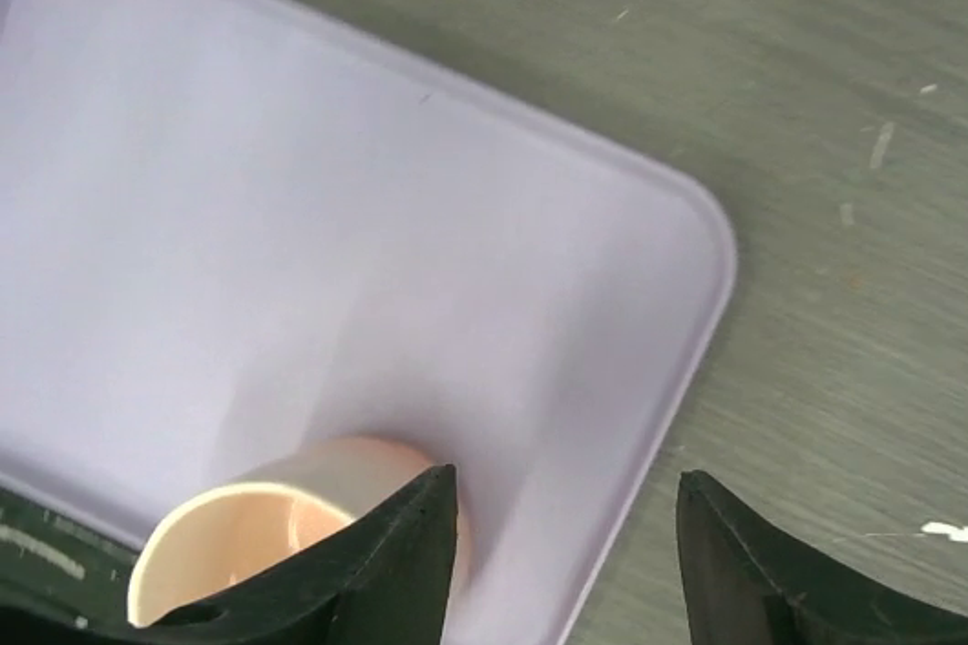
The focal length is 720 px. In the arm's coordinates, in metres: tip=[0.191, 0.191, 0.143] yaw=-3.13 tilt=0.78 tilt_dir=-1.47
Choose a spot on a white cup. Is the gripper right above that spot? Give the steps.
White cup: pixel (258, 519)
Going straight down, the gripper lands at: (601, 409)
Offset right in the picture ~ -0.123 m
Offset up in the picture ~ -0.038 m
Picture right, in the arm's axes = (cos(yaw), sin(yaw)) = (cos(-3.13), sin(-3.13)) = (-1.000, -0.012)
Picture up, in the arm's axes = (-sin(yaw), cos(yaw)) = (0.012, -1.000)
Move = offset right * picture right + offset up * picture up = -0.123 * (-1.000, -0.012) + (-0.038) * (0.012, -1.000) = (0.123, 0.039) m
Goal = tip + move = (0.191, 0.191) + (0.123, 0.039) = (0.314, 0.230) m
Length of the move = sqrt(0.123**2 + 0.039**2) = 0.129 m
Lined up (within 0.02 m)? 0.129 >= 0.02, so no
